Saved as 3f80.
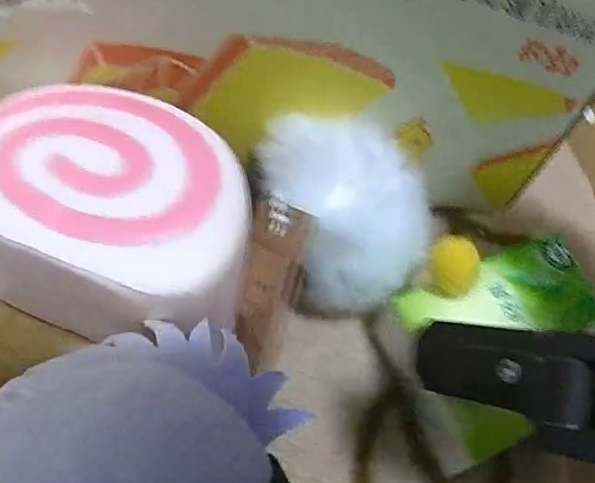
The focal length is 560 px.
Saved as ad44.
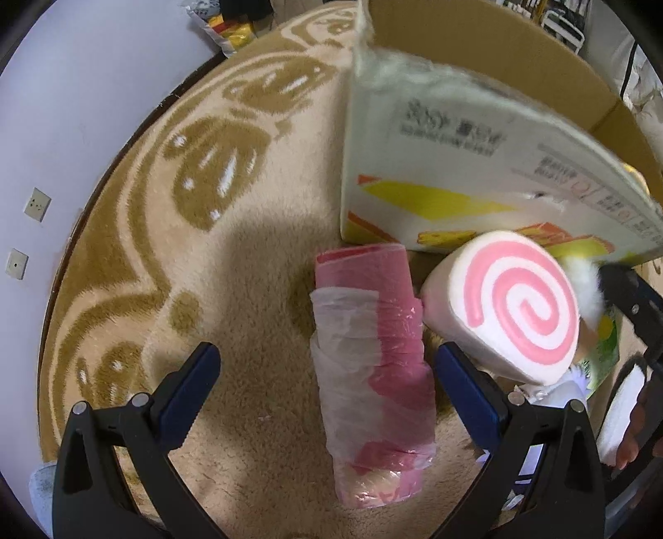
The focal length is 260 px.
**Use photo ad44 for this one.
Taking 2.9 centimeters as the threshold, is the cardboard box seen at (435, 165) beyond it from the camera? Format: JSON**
{"value": true}

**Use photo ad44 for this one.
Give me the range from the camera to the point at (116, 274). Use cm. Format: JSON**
{"value_cm": 14.6}

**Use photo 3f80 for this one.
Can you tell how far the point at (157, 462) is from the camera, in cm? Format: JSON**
{"value_cm": 7.2}

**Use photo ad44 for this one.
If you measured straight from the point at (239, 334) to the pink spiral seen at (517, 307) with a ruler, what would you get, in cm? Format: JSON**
{"value_cm": 13.0}

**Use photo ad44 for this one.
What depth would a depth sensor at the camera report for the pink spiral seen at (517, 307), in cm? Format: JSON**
{"value_cm": 7.8}

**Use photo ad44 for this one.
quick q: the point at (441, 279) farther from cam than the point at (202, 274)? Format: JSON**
{"value": false}

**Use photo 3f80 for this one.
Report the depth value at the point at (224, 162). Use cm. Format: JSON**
{"value_cm": 12.5}

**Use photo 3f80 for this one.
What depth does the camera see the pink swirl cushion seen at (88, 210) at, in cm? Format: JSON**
{"value_cm": 11.1}

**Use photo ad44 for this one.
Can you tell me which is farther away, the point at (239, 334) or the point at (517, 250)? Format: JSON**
{"value": "point at (239, 334)"}

